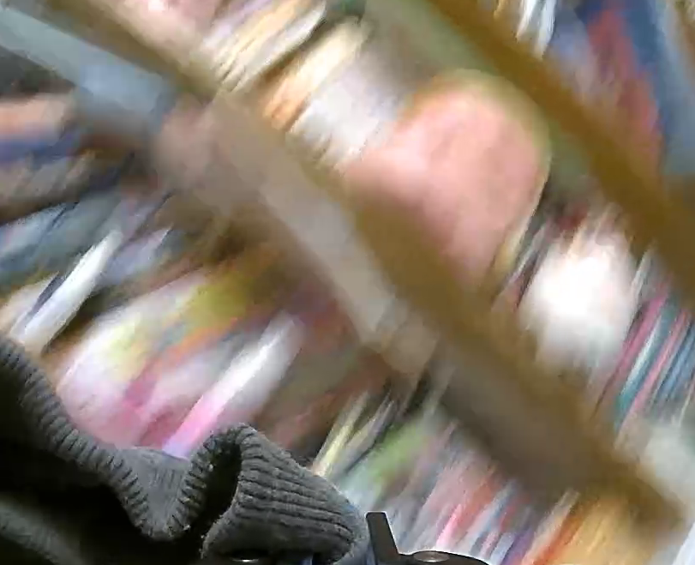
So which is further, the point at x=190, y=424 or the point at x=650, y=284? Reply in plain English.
Of the point at x=190, y=424 and the point at x=650, y=284, the more distant from the viewpoint is the point at x=650, y=284.

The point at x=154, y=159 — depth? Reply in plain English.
Relative to the camera, the point at x=154, y=159 sits at a depth of 22.6 inches.

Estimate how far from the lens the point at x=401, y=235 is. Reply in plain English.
The camera is separated from the point at x=401, y=235 by 21.4 inches.

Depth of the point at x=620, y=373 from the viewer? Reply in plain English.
The estimated depth of the point at x=620, y=373 from the camera is 23.9 inches.

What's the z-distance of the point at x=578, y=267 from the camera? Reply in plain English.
The range from the camera to the point at x=578, y=267 is 22.6 inches.

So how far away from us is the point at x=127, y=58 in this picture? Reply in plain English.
The camera sees the point at x=127, y=58 at a depth of 21.7 inches.

